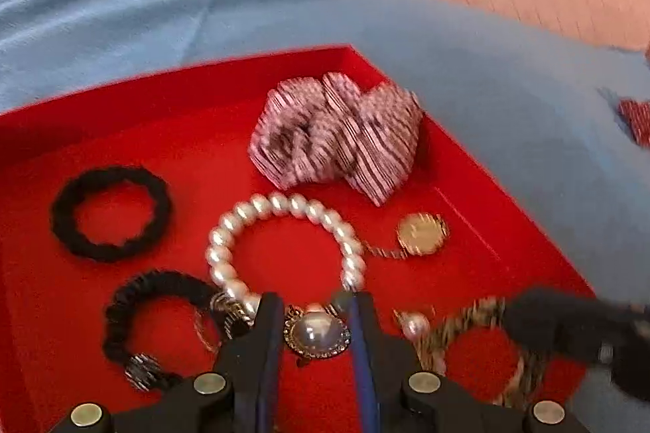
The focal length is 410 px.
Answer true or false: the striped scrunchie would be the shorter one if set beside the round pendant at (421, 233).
false
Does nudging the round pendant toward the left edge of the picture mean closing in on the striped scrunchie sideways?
yes
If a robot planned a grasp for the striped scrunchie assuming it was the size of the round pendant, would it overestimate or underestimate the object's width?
underestimate
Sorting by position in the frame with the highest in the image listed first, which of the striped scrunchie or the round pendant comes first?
the striped scrunchie
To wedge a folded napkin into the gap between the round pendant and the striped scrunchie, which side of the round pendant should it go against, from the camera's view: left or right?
left
